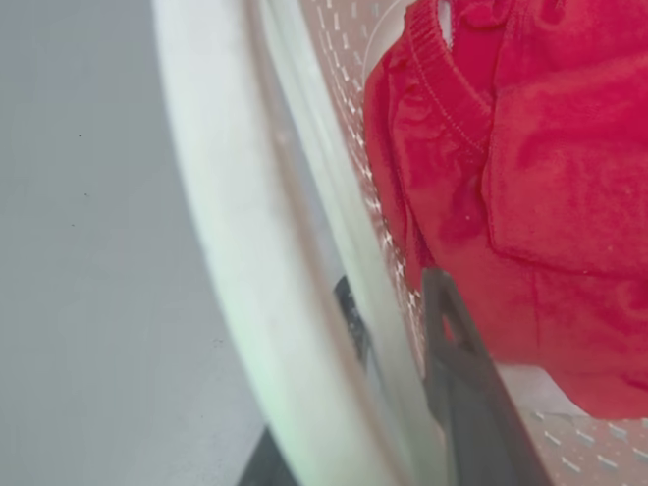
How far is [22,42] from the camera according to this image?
45.6 cm

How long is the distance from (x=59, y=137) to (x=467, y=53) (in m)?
0.353

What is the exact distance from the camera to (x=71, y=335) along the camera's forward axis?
0.409m

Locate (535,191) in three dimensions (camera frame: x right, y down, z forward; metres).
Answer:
(0.084, -0.021, 0.181)

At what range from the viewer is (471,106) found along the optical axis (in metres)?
0.201

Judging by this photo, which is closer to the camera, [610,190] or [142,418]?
[610,190]

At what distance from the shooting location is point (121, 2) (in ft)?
1.433

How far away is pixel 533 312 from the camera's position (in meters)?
0.192

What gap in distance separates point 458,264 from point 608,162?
74mm

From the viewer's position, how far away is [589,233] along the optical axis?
0.566 feet

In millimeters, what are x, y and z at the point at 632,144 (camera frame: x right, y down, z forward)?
(121, -39, 172)

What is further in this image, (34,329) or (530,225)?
(34,329)

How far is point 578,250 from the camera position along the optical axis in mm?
175

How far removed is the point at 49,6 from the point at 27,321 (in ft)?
0.877

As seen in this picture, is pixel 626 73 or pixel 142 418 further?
pixel 142 418

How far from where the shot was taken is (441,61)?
0.677 ft

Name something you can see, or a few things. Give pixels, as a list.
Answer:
- white handle (226, 208)

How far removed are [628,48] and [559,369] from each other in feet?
0.457
